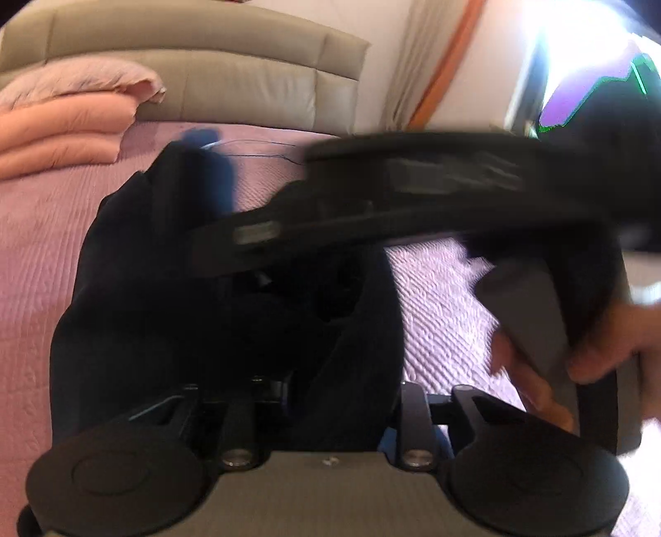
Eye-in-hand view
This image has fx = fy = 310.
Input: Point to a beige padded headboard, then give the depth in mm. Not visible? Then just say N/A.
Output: (206, 61), 966 millimetres
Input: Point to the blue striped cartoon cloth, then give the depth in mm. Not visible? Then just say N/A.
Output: N/A
